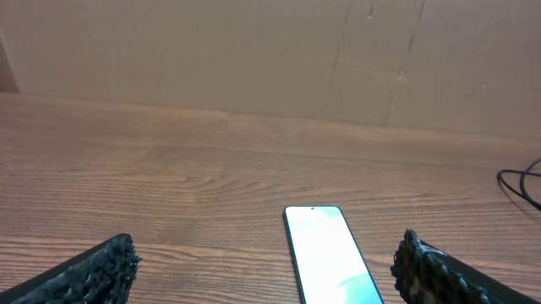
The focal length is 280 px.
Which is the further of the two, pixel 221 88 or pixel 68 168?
pixel 221 88

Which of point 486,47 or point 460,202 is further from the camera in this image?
point 486,47

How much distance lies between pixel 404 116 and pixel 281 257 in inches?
18.95

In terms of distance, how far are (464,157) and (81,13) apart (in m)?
0.770

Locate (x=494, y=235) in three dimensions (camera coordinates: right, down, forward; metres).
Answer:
(0.295, 0.108, 0.358)

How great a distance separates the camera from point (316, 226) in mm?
330

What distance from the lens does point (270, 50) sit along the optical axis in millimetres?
537

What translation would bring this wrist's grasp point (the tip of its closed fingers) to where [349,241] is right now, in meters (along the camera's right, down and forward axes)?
(0.091, 0.068, 0.219)

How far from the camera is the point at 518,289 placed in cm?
29.0

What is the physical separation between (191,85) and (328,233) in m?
0.409

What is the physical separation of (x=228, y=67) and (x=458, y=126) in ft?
1.791

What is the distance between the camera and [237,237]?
1.023ft

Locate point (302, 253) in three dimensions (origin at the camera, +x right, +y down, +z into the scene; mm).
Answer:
(33, 108, 294)

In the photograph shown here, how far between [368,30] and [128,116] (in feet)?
1.650

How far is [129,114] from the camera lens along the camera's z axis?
1.830 feet

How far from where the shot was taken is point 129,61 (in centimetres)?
53.4

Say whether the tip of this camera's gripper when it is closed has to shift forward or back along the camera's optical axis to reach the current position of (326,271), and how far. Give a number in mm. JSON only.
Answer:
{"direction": "forward", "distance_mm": 183}

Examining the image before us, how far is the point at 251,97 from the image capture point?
1.917 ft

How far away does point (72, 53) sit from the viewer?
1.713 feet

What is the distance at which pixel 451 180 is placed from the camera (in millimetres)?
460

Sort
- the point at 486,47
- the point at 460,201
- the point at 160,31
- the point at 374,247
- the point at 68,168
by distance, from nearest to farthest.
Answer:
the point at 374,247 → the point at 68,168 → the point at 460,201 → the point at 160,31 → the point at 486,47

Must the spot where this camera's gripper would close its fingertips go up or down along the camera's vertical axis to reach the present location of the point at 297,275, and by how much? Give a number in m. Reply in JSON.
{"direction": "down", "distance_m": 0.089}

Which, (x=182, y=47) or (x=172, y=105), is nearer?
(x=182, y=47)

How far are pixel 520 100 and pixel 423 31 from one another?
0.306m

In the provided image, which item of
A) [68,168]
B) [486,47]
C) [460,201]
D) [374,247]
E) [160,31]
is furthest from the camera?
[486,47]

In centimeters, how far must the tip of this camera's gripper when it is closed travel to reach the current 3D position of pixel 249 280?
19.6

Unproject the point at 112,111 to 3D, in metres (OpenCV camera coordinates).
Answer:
(-0.328, -0.087, 0.565)
